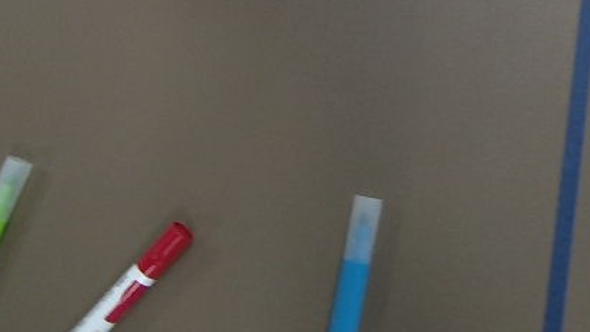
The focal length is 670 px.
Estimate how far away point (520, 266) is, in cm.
36.5
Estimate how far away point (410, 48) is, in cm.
38.8
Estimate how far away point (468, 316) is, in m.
0.363
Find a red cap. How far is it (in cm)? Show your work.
Pixel: (175, 240)
Opposite edges: (144, 274), (186, 228)
Span in pixels = √((186 − 144)² + (274 − 228)²) = 62 px
Actual span ≈ 3.4 cm
Depth = focal length × actual span / span in pixels = 670 × 3.4 / 62 = 36.7 cm
